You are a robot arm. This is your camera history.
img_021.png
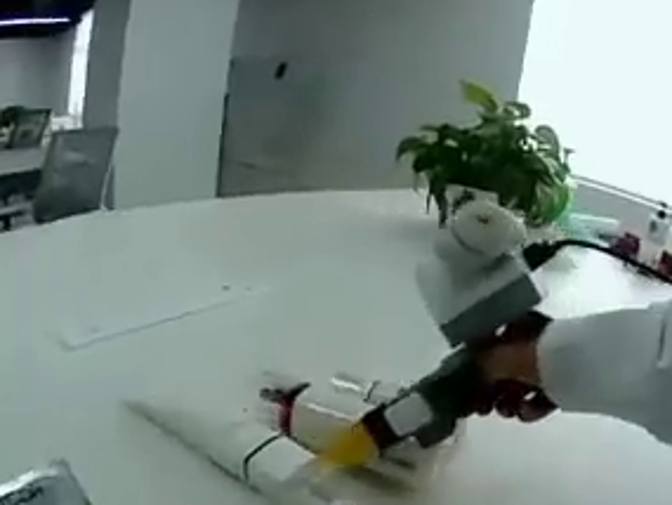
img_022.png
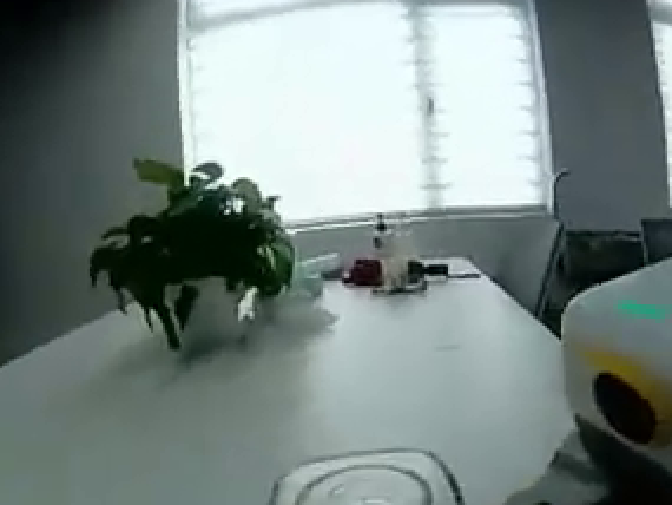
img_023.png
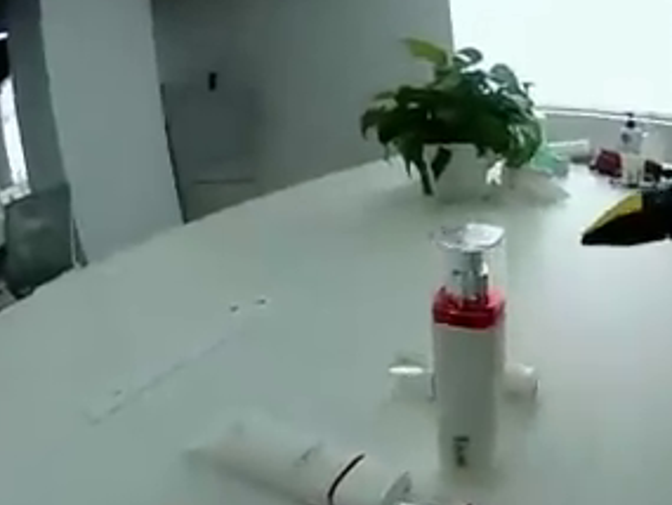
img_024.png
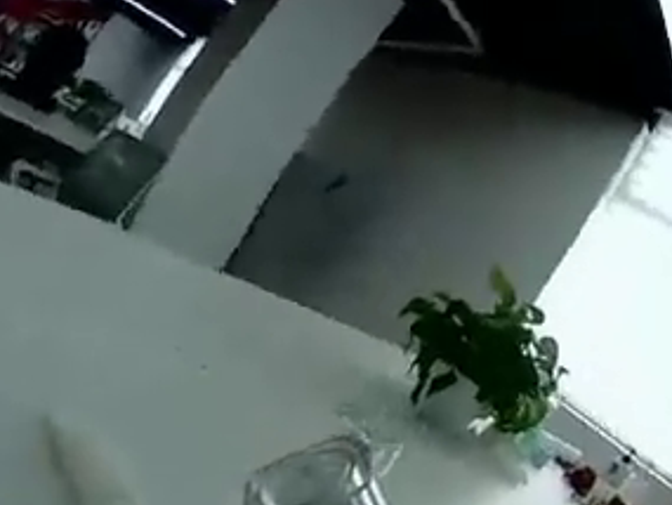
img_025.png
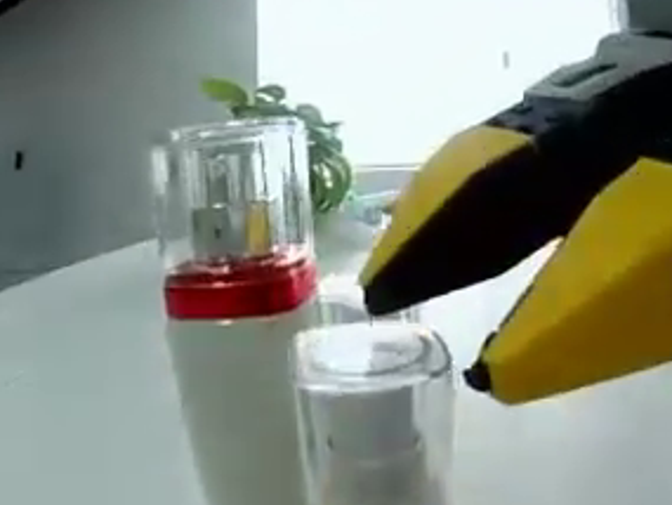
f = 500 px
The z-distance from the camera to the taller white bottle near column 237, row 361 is 120 millimeters.
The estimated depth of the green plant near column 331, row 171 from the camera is 979 millimeters.
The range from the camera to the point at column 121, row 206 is 2671 millimeters.
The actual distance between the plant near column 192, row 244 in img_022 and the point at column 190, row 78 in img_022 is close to 1908 millimeters.
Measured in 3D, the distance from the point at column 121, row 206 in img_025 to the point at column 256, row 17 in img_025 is 1257 millimeters.
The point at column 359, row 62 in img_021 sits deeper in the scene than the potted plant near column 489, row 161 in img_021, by 2085 millimeters.
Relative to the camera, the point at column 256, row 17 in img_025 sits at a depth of 2378 millimeters.
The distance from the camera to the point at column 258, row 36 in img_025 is 2389 millimeters.
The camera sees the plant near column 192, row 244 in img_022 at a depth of 826 millimeters.
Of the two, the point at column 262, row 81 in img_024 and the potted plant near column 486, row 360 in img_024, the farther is the point at column 262, row 81 in img_024.
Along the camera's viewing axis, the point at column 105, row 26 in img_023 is 2527 millimeters out.
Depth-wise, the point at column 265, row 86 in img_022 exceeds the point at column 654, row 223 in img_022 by 946 millimeters.
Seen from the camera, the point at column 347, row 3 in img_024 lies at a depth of 2922 millimeters.
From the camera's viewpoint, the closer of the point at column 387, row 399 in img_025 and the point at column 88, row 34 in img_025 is the point at column 387, row 399 in img_025.
